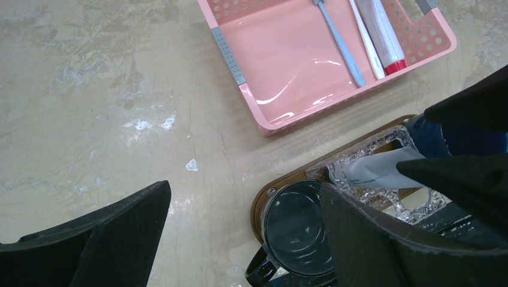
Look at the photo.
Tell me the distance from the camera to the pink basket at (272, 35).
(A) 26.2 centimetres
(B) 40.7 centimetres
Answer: (B)
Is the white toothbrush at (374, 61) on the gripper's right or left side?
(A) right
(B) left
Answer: (A)
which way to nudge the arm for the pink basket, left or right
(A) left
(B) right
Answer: (B)
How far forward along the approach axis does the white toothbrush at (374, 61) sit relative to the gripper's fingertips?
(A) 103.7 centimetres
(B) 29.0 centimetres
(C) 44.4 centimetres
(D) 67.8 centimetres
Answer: (B)
